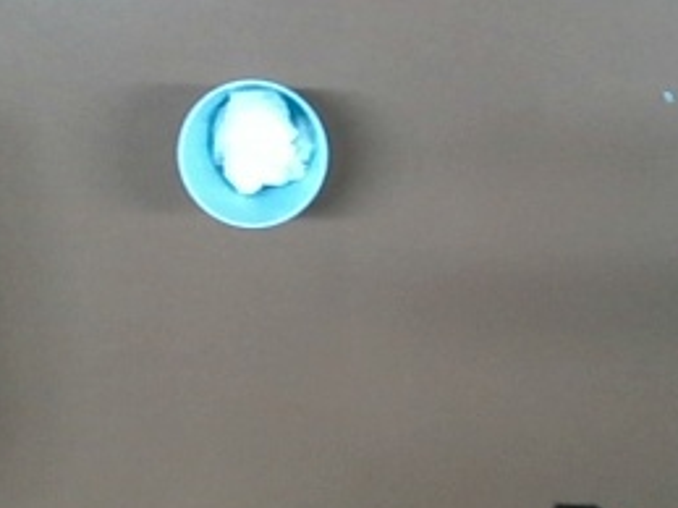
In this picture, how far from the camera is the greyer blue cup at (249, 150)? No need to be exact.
0.57 metres or so.
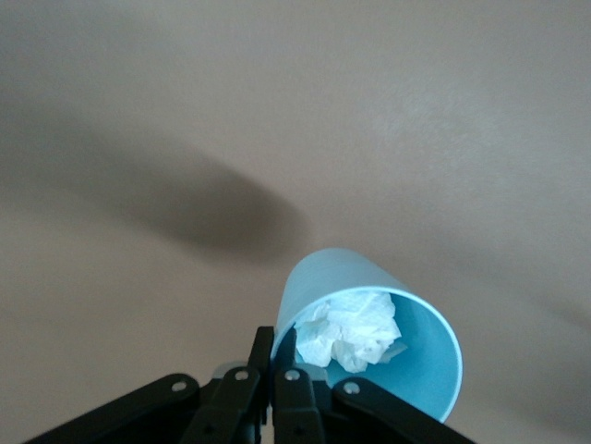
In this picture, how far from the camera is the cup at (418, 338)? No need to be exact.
0.17 metres or so.
